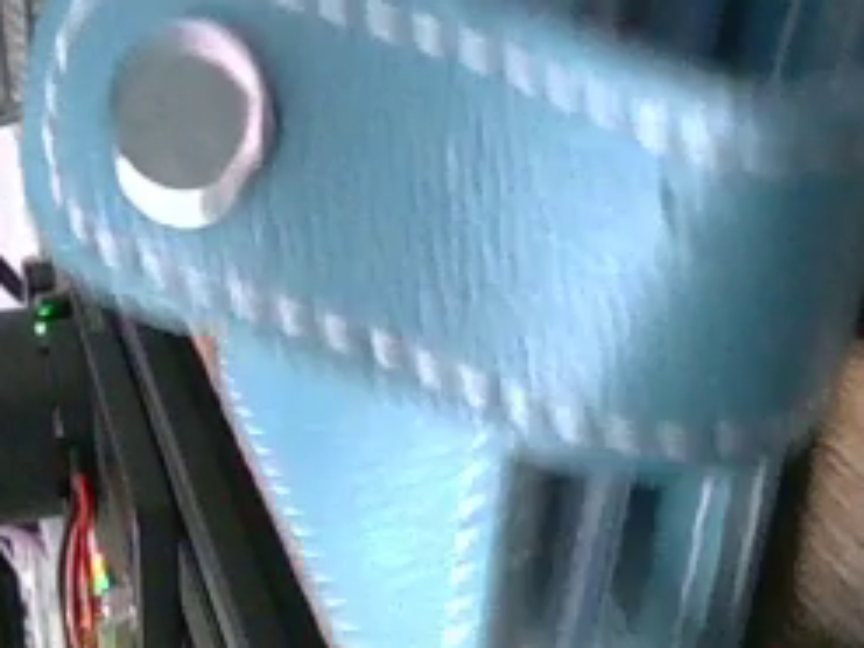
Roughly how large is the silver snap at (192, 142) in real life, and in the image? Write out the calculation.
Physical span ≈ 1.1 cm
Endpoints: (192, 22), (192, 229)
Span in the image = 229 - 22 = 207 px
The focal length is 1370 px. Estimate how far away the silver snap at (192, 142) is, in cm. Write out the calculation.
Depth = focal length · physical span / span in the image = 1370 · 1.1 / 207 = 7.3 cm
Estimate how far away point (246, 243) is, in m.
0.071
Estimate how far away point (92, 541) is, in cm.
38.1
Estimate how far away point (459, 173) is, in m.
0.067
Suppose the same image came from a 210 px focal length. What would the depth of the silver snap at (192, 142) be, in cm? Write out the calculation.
Depth = focal length · physical span / span in the image = 210 · 1.1 / 207 = 1.1 cm
